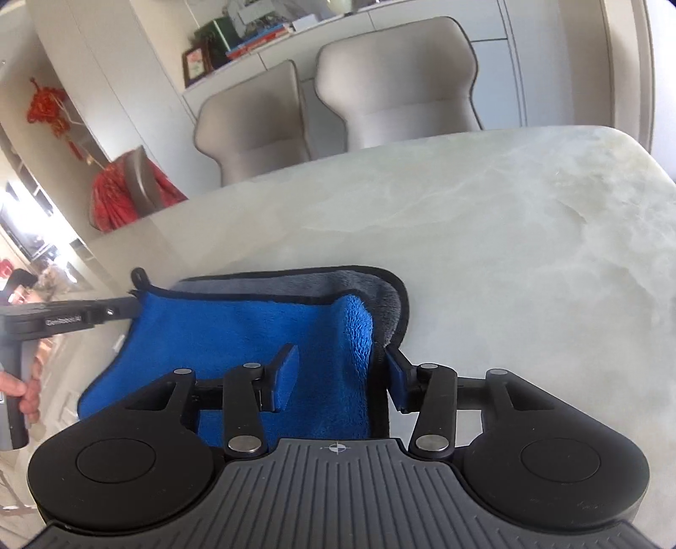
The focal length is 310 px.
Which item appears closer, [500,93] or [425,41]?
[425,41]

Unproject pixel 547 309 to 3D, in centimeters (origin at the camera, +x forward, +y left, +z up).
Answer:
(15.7, -12.3, -1.8)

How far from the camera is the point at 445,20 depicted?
1.979 ft

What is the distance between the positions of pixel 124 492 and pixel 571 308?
0.685 ft

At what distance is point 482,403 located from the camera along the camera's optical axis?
0.083 meters

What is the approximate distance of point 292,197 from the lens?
0.361 meters

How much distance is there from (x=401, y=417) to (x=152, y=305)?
25.3 cm

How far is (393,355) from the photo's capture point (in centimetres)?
12.1

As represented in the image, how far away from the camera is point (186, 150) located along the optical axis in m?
1.287

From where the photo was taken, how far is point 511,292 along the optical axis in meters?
0.175

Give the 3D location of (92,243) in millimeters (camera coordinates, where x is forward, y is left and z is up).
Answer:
(709, 714, 105)

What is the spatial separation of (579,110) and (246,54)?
48.04 inches

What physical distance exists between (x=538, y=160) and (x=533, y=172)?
0.025m

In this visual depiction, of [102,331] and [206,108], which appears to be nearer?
[102,331]

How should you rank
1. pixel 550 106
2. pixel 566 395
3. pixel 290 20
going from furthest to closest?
pixel 290 20, pixel 550 106, pixel 566 395

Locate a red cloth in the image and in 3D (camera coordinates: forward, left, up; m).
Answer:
(124, 192), at (0.993, 0.839, 0.337)

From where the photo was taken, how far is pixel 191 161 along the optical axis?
52.42 inches

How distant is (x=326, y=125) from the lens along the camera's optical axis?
1.004 meters
